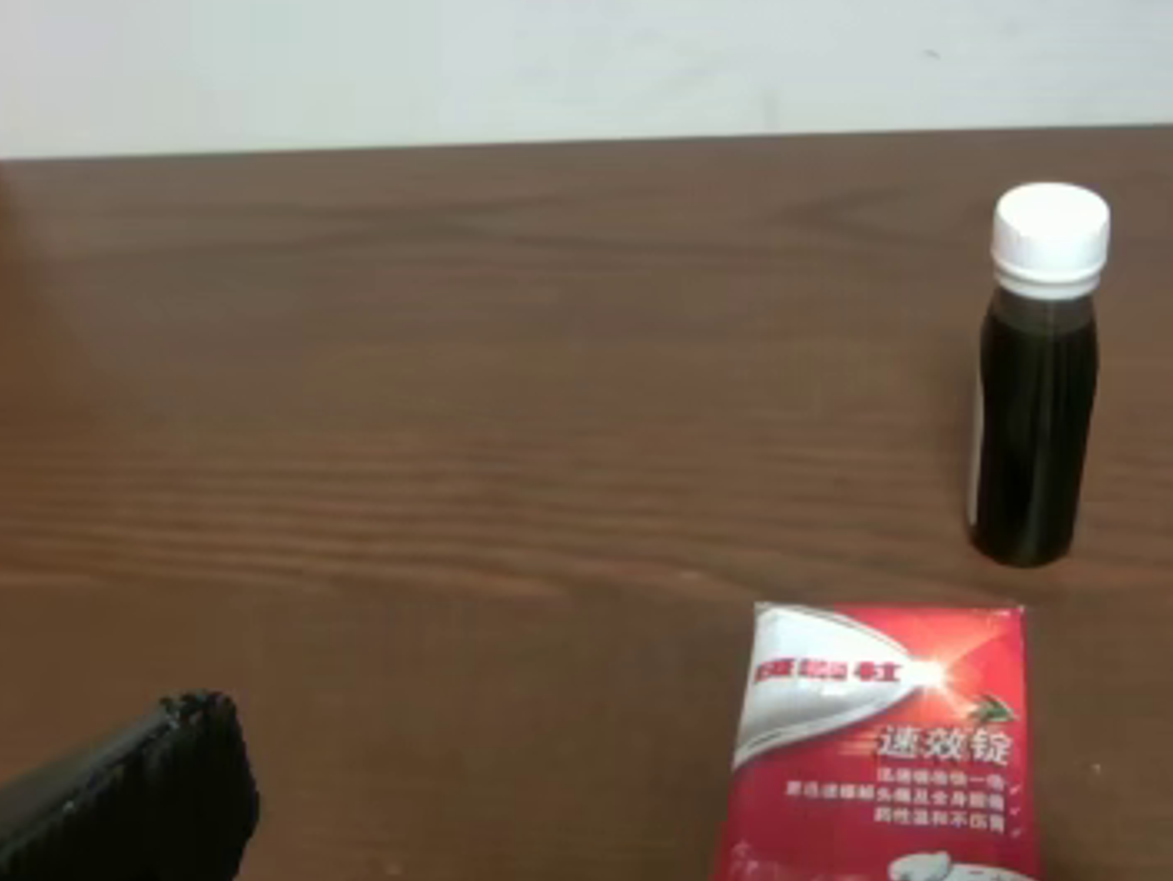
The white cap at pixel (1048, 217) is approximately 2.8cm in width.
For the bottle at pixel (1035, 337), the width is 3.1cm.
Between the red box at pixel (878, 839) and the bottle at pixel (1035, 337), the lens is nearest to the red box.
